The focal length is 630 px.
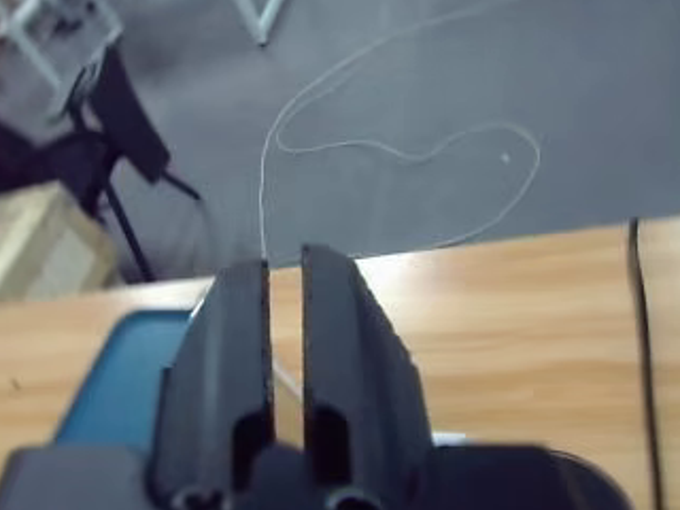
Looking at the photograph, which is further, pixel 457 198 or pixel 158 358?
pixel 457 198

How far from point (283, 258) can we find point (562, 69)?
106.6cm

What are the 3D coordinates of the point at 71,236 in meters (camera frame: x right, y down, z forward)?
(-0.694, -0.048, 1.581)

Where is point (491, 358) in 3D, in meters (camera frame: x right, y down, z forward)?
(0.138, 0.095, 0.587)

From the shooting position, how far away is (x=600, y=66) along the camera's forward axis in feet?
6.743

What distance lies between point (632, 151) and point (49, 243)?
4.994ft

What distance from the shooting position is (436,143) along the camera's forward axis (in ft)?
6.872

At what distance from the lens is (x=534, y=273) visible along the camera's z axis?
0.637 metres

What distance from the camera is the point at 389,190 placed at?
6.630ft

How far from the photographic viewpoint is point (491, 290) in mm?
642

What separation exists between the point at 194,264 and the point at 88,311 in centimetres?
127.9

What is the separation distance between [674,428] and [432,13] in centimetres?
244.9

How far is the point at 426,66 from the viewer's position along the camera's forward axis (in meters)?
2.432

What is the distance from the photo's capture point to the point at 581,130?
1.891 metres

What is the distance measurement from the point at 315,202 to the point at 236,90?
3.424 ft

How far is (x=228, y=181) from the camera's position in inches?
94.62

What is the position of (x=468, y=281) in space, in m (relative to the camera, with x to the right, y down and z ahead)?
(0.130, 0.028, 0.659)

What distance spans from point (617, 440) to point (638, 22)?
1998mm

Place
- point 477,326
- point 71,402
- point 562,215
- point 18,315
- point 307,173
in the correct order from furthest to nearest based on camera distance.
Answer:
1. point 307,173
2. point 562,215
3. point 18,315
4. point 71,402
5. point 477,326

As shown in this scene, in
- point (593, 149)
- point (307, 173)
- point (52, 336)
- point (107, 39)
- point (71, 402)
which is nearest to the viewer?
point (71, 402)

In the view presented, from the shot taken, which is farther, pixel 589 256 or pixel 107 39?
pixel 107 39

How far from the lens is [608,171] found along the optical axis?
1748 millimetres

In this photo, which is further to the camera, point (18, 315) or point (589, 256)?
point (18, 315)
